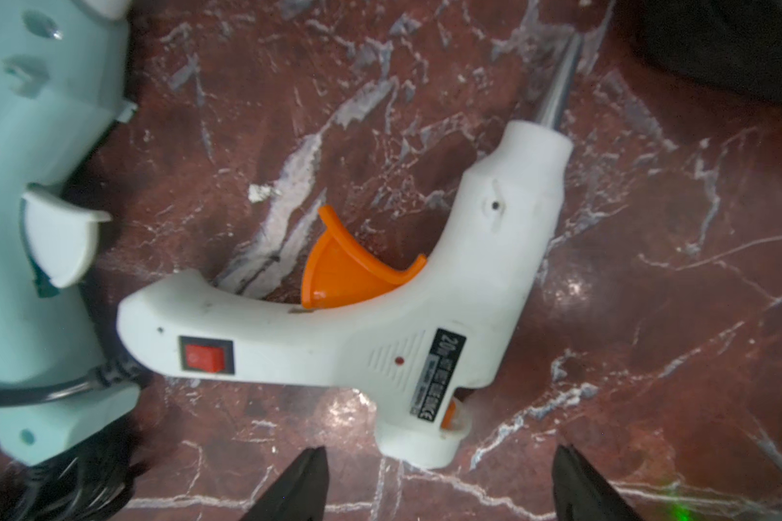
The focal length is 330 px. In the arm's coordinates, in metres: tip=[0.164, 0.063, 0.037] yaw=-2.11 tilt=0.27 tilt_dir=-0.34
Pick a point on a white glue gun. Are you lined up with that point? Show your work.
White glue gun: at (412, 344)
Where the gripper would land: (441, 442)
Gap right in the image ~ -0.009 m
Gap up in the image ~ 0.031 m
Image right, in the arm's axes = (cos(yaw), sin(yaw)) = (cos(-2.11), sin(-2.11)) = (-0.513, -0.858)
Image up, in the arm's axes = (-sin(yaw), cos(yaw)) = (0.858, -0.513)
Move = gap right * image right + gap up * image up = -0.009 * (-0.513, -0.858) + 0.031 * (0.858, -0.513) = (0.031, -0.008) m
Target = tip + move = (0.164, 0.063) + (0.031, -0.008) = (0.195, 0.055) m
Length of the move = sqrt(0.031**2 + (-0.008)**2) = 0.032 m
Lined up (within 0.02 m)? 0.032 >= 0.02, so no
